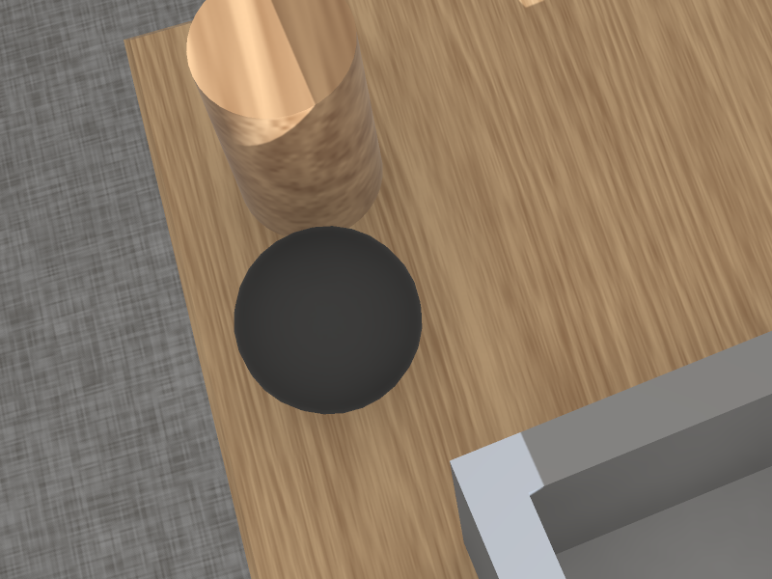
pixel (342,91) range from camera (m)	0.318
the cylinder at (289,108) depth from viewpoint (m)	0.313
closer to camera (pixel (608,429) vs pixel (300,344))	pixel (608,429)
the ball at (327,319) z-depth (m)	0.321
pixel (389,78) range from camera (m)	0.388
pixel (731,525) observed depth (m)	0.337
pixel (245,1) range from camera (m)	0.324
